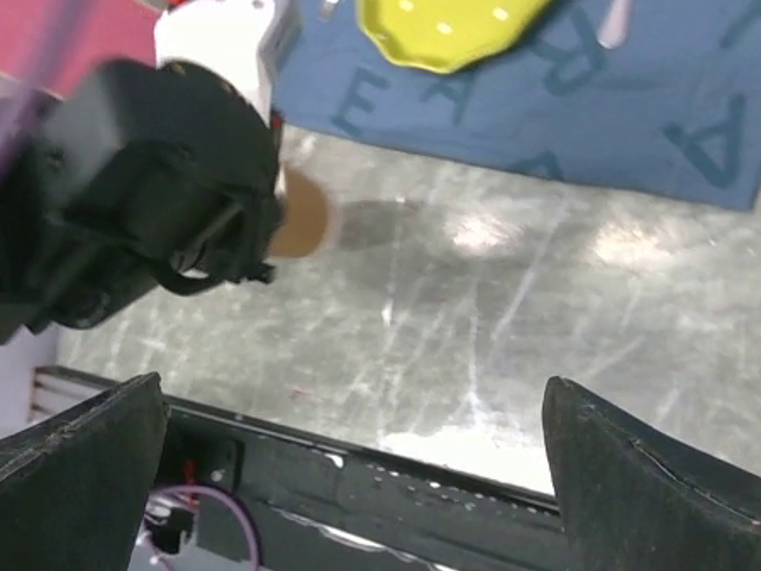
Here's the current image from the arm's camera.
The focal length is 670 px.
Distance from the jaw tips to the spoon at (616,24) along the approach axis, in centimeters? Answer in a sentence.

The axial distance from the jaws to the spoon at (616,24) is 37 cm.

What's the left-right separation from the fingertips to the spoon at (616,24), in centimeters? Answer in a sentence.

The left-right offset of the spoon at (616,24) with respect to the end effector is 17 cm right.

